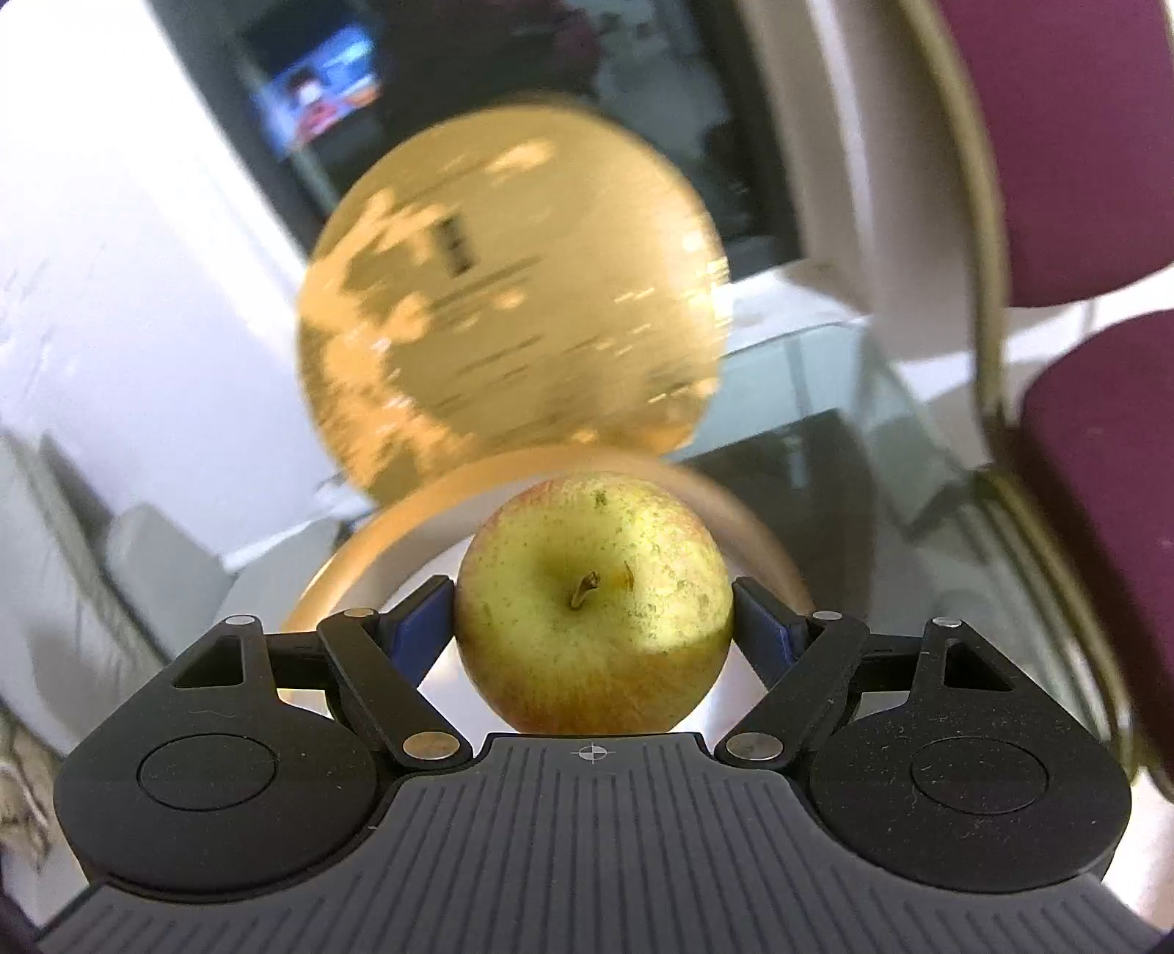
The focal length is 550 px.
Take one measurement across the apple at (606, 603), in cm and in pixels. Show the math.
True size ≈ 6.0 cm
Edge pixels: (455, 603), (731, 603)
Apparent size = 731 - 455 = 276 px
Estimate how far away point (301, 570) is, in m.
0.47
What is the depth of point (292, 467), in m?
0.52
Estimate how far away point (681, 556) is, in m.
0.11
